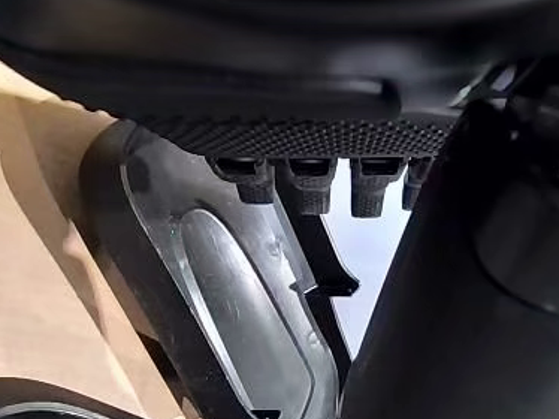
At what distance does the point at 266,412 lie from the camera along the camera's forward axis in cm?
27.5

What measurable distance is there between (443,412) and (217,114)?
2.10 inches

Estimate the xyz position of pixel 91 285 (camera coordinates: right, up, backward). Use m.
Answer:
(-0.091, -0.038, -0.237)

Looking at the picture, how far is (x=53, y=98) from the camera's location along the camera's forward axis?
239 millimetres

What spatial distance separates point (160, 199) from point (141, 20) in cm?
20.0

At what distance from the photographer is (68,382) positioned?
223 mm

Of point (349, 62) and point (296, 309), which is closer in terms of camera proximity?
point (349, 62)

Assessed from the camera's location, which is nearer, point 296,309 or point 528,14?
point 528,14

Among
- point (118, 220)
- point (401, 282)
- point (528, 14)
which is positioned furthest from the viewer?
point (118, 220)

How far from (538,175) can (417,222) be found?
2.0 cm

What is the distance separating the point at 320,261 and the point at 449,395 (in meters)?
0.280

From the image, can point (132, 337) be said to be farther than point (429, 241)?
Yes

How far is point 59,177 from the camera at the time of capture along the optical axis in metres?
0.234

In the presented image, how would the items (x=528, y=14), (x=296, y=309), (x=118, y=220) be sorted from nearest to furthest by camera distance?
(x=528, y=14)
(x=118, y=220)
(x=296, y=309)

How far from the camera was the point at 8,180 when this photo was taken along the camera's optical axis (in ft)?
0.718

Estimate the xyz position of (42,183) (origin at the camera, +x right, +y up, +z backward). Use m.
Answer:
(-0.107, 0.011, -0.228)

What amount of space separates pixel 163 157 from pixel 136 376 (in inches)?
4.56

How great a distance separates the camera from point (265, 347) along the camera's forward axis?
29.9cm

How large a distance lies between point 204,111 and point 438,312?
0.043 m

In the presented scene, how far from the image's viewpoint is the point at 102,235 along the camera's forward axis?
235 mm

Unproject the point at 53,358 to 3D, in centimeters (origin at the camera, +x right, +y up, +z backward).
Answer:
(-10.2, -6.9, -22.0)

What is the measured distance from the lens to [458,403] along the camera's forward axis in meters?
0.059

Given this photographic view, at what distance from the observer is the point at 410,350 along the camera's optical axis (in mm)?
63
